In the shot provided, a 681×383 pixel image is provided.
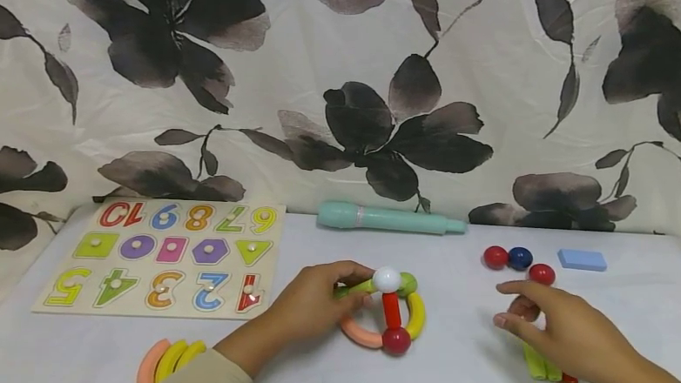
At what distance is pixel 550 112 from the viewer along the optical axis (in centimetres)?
49.0

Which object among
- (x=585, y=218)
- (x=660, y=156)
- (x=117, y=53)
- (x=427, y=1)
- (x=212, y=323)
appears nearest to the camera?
(x=427, y=1)

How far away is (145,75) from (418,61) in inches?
13.45

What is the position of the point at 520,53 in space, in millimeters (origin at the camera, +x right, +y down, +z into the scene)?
(184, -158, 420)

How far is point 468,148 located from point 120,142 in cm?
48.8

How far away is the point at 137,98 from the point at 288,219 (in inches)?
11.73

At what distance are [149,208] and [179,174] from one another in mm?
87

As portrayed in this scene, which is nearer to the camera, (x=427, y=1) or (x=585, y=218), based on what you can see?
(x=427, y=1)

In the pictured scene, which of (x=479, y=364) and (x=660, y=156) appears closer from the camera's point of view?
(x=479, y=364)

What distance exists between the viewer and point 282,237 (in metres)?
0.662

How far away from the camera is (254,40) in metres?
0.465

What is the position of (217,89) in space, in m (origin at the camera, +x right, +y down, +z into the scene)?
(-0.157, -0.145, 0.530)

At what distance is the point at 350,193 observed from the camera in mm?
663

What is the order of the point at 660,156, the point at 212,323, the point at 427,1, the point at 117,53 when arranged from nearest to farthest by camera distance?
the point at 427,1 → the point at 117,53 → the point at 212,323 → the point at 660,156

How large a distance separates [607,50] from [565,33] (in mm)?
73

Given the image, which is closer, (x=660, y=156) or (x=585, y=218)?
(x=660, y=156)

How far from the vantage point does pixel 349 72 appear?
491 millimetres

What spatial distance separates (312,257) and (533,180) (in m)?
0.346

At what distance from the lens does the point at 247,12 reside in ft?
1.438

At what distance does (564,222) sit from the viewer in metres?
0.704

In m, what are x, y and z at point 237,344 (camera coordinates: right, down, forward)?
(-0.102, 0.168, 0.439)

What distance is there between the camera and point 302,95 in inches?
20.41

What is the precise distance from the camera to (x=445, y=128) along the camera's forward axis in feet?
1.825
